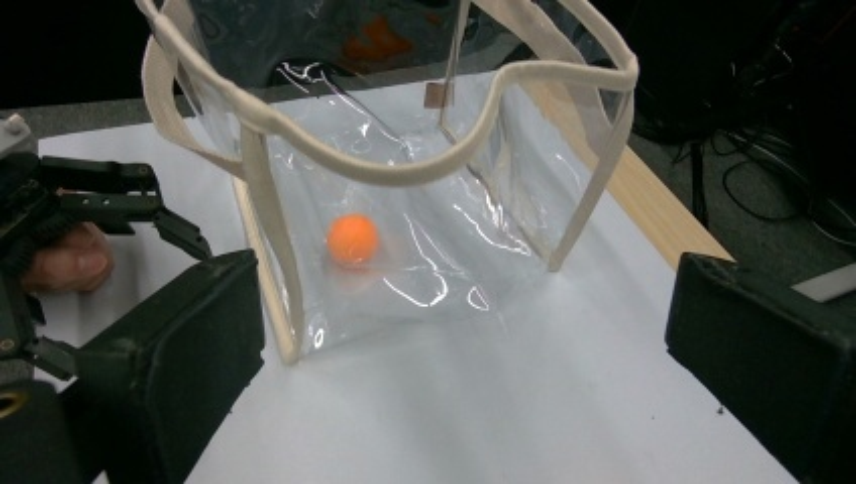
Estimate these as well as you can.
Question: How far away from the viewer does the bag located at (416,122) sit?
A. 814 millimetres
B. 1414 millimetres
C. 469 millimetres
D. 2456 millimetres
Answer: C.

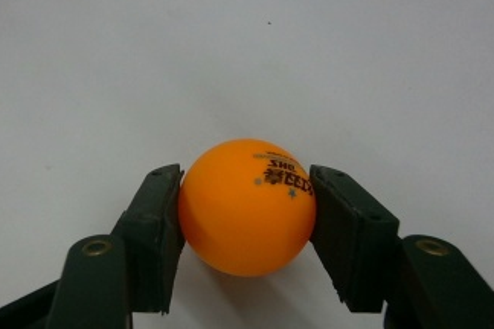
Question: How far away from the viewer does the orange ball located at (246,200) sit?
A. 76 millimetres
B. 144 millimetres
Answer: A.

